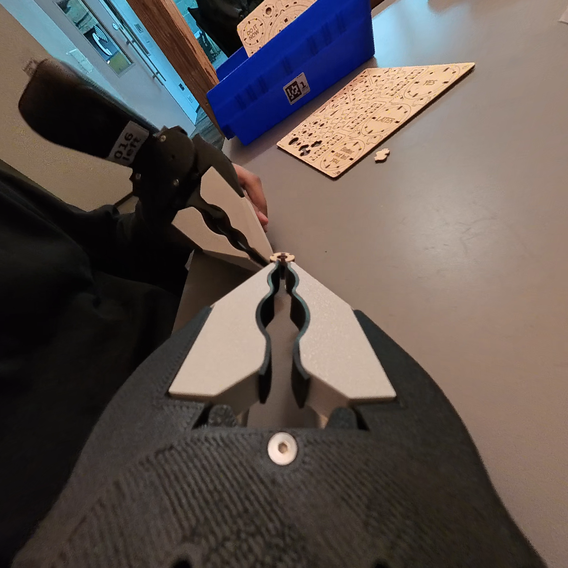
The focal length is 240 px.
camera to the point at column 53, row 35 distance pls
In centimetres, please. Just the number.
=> 285.0
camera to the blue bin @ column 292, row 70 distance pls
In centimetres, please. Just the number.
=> 38.9
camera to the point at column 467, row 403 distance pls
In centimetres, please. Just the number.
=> 11.7
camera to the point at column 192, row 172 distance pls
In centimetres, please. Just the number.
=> 20.6
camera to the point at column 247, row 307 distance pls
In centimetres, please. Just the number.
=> 9.5
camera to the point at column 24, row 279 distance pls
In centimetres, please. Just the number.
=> 24.0
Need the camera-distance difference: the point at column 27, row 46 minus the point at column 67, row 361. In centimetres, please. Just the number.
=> 243.0
